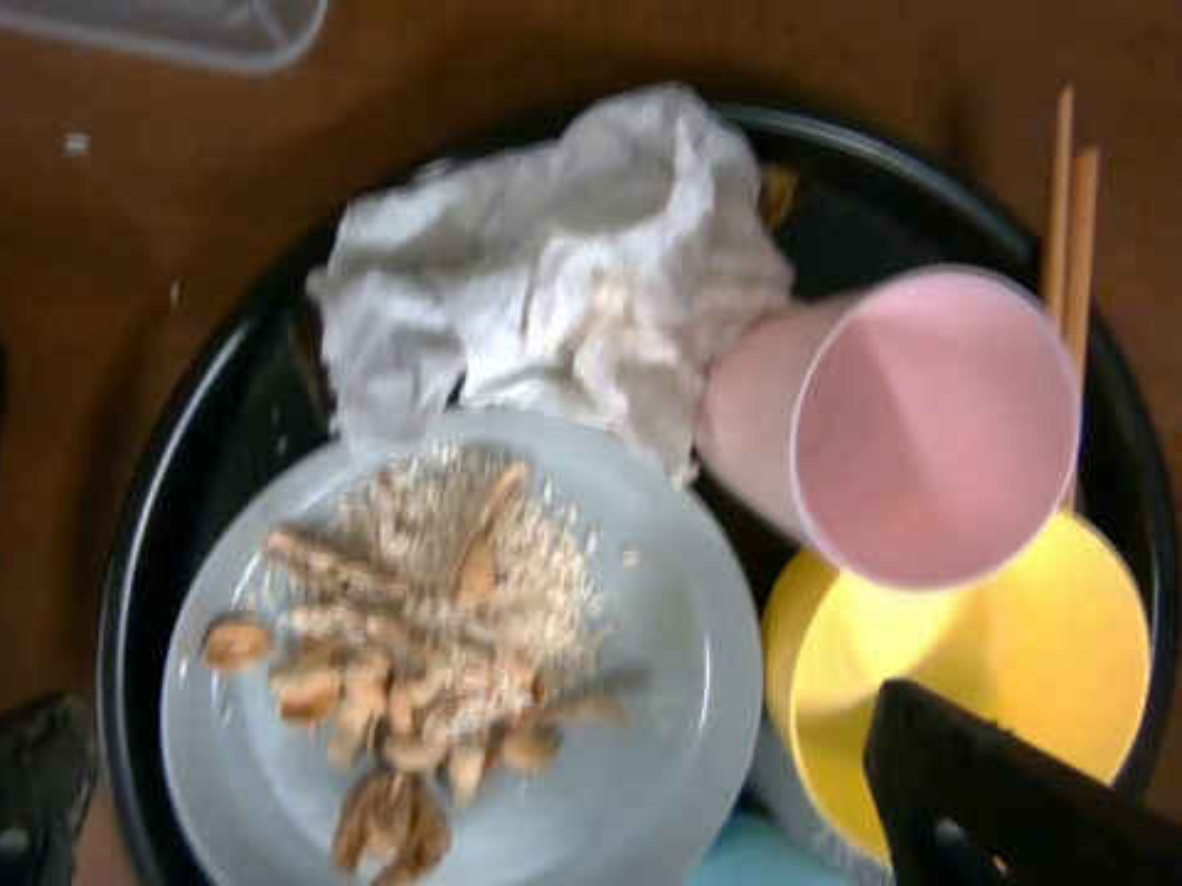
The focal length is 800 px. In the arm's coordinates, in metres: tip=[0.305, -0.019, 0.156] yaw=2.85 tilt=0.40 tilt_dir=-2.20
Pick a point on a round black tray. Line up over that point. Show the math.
Round black tray: at (887, 217)
Going straight down, the gripper lands at: (413, 516)
Offset right in the image ~ 0.160 m
Offset up in the image ~ 0.098 m
Image right, in the arm's axes = (cos(yaw), sin(yaw)) = (cos(2.85), sin(2.85)) = (-0.958, 0.287)
Image up, in the arm's axes = (-sin(yaw), cos(yaw)) = (-0.287, -0.958)
Move = offset right * image right + offset up * image up = 0.160 * (-0.958, 0.287) + 0.098 * (-0.287, -0.958) = (-0.181, -0.048) m
Goal = tip + move = (0.305, -0.019) + (-0.181, -0.048) = (0.124, -0.067) m
Distance to move = sqrt((-0.181)**2 + (-0.048)**2) = 0.187 m
Lined up before moving (within 0.02 m)? 0.187 >= 0.02, so no
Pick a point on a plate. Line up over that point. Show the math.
Plate: at (609, 823)
Going straight down, the gripper lands at: (413, 516)
Offset right in the image ~ 0.069 m
Offset up in the image ~ -0.111 m
Image right, in the arm's axes = (cos(yaw), sin(yaw)) = (cos(2.85), sin(2.85)) = (-0.958, 0.287)
Image up, in the arm's axes = (-sin(yaw), cos(yaw)) = (-0.287, -0.958)
Move = offset right * image right + offset up * image up = 0.069 * (-0.958, 0.287) + (-0.111) * (-0.287, -0.958) = (-0.034, 0.126) m
Goal = tip + move = (0.305, -0.019) + (-0.034, 0.126) = (0.271, 0.107) m
Distance to move = sqrt((-0.034)**2 + 0.126**2) = 0.131 m
Lined up before moving (within 0.02 m)? 0.131 >= 0.02, so no
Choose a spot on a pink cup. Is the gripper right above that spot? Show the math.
Pink cup: at (892, 407)
Going straight down, the gripper lands at: (413, 516)
Offset right in the image ~ 0.145 m
Offset up in the image ~ 0.035 m
Image right, in the arm's axes = (cos(yaw), sin(yaw)) = (cos(2.85), sin(2.85)) = (-0.958, 0.287)
Image up, in the arm's axes = (-sin(yaw), cos(yaw)) = (-0.287, -0.958)
Move = offset right * image right + offset up * image up = 0.145 * (-0.958, 0.287) + 0.035 * (-0.287, -0.958) = (-0.149, 0.008) m
Goal = tip + move = (0.305, -0.019) + (-0.149, 0.008) = (0.156, -0.011) m
Distance to move = sqrt((-0.149)**2 + 0.008**2) = 0.149 m
Lined up (within 0.02 m)? 0.149 >= 0.02, so no
